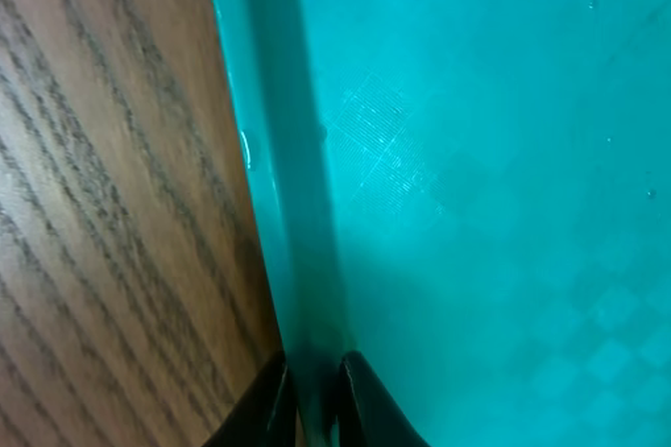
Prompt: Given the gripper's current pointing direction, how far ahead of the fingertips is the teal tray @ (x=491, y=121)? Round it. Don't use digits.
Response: Two centimetres

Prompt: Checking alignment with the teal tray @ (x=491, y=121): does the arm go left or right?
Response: Right

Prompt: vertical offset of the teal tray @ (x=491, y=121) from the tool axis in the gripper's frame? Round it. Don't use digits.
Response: Five centimetres up

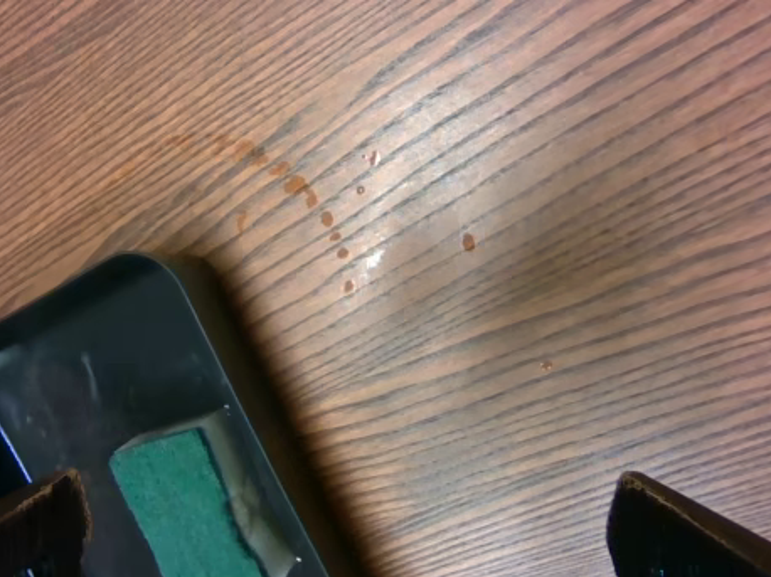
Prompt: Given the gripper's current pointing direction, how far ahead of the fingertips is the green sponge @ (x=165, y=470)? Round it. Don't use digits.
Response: Thirteen centimetres

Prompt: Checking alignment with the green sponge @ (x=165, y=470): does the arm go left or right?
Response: Left

